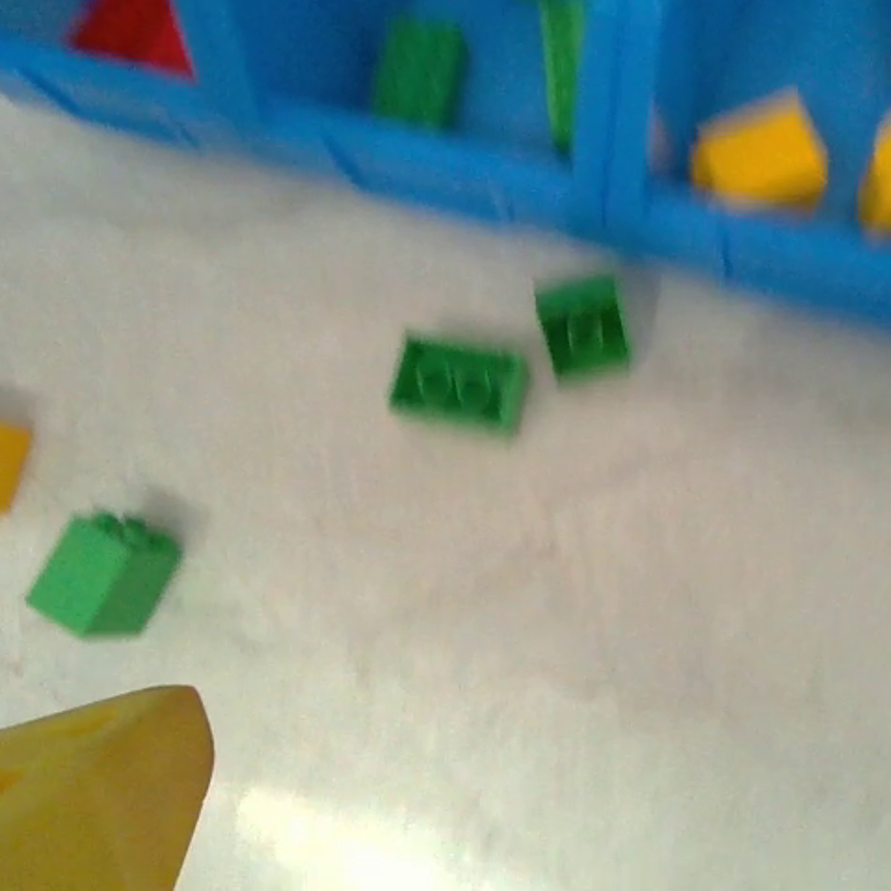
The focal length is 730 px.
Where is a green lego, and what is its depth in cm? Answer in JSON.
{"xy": [110, 566], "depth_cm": 27.8}
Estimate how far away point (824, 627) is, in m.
0.260
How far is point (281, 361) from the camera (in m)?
0.320
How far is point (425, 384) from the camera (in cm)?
28.5
